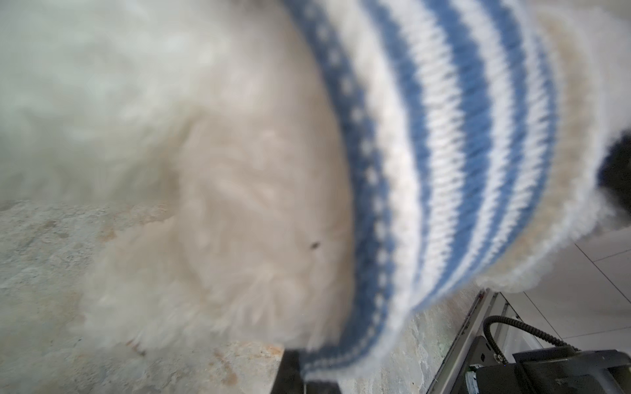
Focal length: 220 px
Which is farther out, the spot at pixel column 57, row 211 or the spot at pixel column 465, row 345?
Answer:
The spot at pixel column 465, row 345.
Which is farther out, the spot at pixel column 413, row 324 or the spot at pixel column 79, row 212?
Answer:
The spot at pixel column 413, row 324.
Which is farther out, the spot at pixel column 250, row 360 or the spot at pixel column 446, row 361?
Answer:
The spot at pixel column 446, row 361.
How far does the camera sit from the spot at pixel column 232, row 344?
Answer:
0.200 meters.
